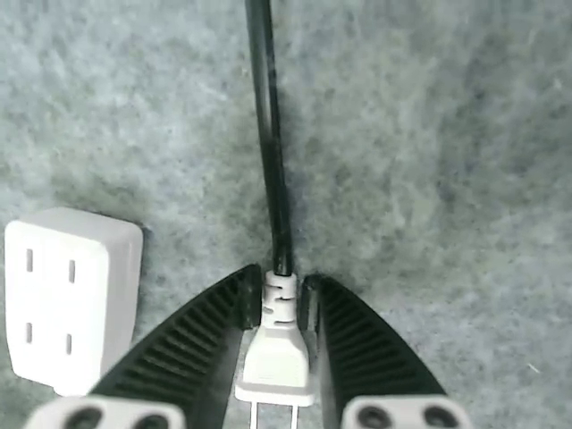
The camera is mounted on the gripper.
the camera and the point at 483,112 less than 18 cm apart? yes
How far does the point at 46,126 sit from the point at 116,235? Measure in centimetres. It comes to 3.7 cm.
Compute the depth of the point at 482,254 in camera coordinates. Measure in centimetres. 10.9 cm.
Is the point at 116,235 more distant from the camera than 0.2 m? no
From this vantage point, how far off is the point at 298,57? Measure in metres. Roughly 0.097 m from the viewpoint.
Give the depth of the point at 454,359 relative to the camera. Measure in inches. 4.7 in, roughly.
